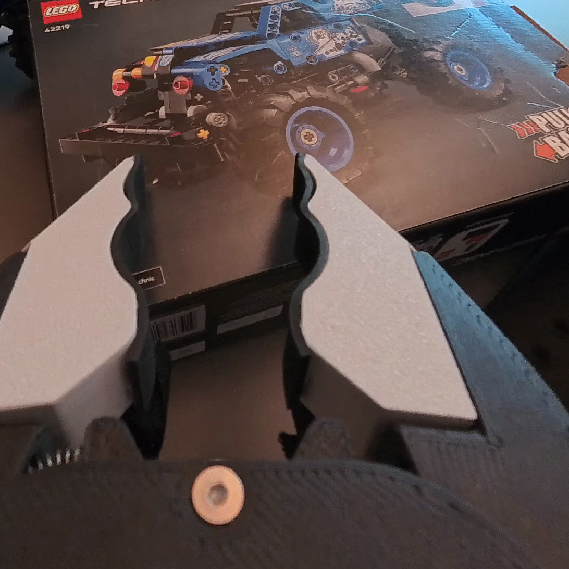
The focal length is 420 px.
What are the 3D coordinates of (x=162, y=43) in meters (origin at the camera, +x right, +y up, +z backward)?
(-0.060, 0.119, -0.181)

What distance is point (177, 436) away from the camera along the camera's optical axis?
0.610 feet

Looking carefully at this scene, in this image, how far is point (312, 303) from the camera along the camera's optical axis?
83 mm

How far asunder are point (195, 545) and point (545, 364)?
211mm

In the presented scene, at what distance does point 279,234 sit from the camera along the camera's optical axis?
14.8 centimetres

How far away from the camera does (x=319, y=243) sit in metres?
0.10

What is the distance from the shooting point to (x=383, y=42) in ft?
0.68

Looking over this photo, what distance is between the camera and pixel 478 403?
73 mm

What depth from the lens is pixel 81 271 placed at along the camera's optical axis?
0.270ft

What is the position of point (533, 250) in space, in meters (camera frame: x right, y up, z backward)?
(0.142, 0.025, -0.270)

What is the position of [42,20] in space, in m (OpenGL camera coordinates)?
(-0.122, 0.134, -0.176)

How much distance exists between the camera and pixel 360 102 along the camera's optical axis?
18.5 cm

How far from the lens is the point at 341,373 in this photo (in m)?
0.07
